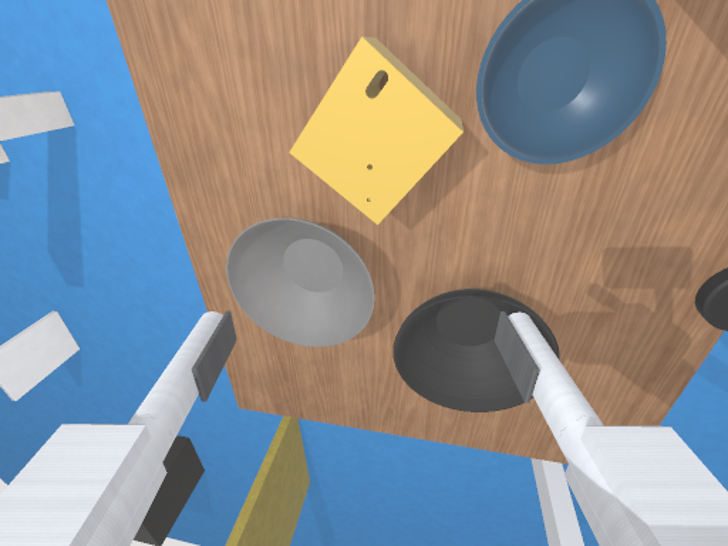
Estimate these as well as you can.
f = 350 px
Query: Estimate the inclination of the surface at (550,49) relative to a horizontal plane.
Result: 0°
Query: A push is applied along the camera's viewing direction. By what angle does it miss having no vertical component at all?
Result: 56°
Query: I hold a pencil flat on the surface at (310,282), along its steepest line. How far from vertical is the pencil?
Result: 89°
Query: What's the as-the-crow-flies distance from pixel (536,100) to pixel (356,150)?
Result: 19.0 centimeters
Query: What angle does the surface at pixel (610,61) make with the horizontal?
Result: 33°
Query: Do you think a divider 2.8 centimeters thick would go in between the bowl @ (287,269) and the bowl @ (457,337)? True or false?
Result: True
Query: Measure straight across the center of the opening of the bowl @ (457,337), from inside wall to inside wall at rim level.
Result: 19.9 centimeters
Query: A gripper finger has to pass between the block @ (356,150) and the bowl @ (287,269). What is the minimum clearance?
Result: 4.7 centimeters
